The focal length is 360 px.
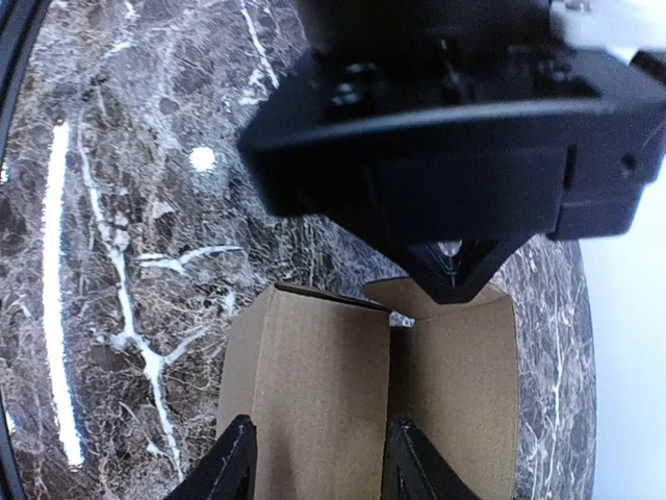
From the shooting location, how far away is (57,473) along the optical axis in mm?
156

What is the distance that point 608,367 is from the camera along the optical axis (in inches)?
17.36

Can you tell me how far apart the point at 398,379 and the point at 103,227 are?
20.4cm

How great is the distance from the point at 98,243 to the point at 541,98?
0.800 feet

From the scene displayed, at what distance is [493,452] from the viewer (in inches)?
4.41

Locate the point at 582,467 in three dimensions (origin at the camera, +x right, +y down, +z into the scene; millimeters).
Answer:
(409, 341, 387)

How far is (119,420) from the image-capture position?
0.185 metres

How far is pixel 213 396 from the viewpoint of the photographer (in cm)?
21.6

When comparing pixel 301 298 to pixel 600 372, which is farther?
pixel 600 372

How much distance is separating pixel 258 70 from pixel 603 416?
71.0 cm

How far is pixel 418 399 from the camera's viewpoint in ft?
0.493

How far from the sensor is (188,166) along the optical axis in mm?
242

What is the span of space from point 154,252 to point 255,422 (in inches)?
5.69

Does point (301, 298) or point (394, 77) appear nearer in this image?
point (394, 77)

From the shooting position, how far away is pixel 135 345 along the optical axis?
0.202 meters

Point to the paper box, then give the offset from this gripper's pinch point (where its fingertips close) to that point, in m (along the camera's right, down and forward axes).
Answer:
[312, 354], offset (-0.005, -0.010, 0.047)

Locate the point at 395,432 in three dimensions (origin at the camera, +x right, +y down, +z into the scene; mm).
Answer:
(20, 49, 87)

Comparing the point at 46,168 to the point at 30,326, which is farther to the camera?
the point at 46,168
